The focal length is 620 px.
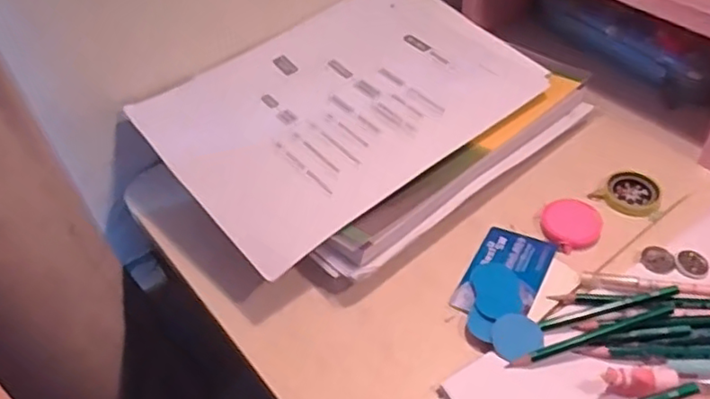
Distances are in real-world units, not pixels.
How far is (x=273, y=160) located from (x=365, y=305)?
13.4 centimetres

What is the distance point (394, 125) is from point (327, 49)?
123 millimetres

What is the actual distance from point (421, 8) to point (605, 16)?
0.643ft

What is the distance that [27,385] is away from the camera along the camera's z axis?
496 mm

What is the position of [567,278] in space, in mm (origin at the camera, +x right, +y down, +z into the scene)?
(156, 58, 450)

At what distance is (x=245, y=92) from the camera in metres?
0.53

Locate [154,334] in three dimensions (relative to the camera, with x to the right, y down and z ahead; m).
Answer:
(-0.198, 0.133, 0.613)

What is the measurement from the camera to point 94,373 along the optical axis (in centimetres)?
54.6

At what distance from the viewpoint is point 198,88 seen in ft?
1.75

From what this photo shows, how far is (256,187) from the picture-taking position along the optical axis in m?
0.47

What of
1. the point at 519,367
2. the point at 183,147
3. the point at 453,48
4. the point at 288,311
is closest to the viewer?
the point at 519,367

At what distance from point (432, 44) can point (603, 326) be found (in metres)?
0.30

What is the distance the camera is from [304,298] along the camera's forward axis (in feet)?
1.50

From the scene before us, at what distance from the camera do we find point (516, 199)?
50.8cm

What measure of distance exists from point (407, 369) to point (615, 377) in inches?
5.12

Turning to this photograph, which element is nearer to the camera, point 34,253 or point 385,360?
point 385,360

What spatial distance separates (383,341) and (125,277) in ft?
0.88

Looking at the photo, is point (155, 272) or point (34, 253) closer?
point (34, 253)

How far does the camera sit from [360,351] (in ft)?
1.40

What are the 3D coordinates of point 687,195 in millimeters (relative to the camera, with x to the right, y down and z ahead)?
(272, -3, 497)

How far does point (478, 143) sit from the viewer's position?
0.49 m

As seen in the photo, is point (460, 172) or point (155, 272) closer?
point (460, 172)

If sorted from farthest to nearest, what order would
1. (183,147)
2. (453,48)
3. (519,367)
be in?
1. (453,48)
2. (183,147)
3. (519,367)
